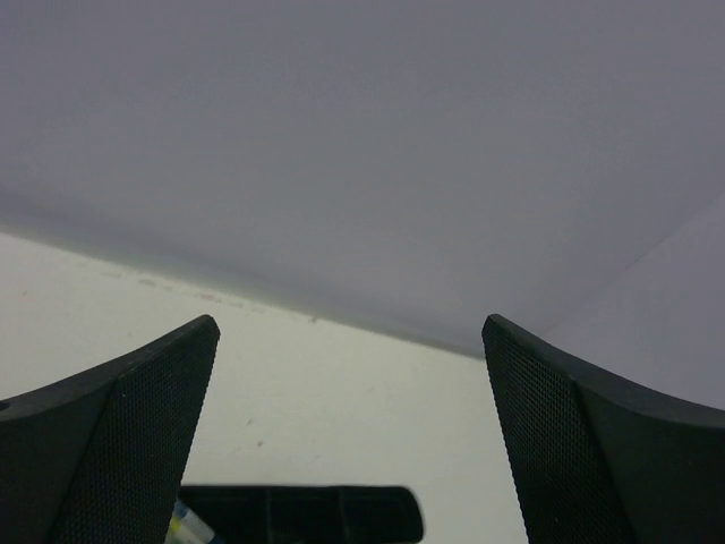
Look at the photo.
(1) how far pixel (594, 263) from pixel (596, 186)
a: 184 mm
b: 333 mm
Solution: a
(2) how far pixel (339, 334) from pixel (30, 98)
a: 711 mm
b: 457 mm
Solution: b
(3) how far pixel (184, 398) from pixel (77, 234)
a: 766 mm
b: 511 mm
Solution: b
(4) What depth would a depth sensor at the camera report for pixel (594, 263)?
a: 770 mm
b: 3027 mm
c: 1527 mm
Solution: a
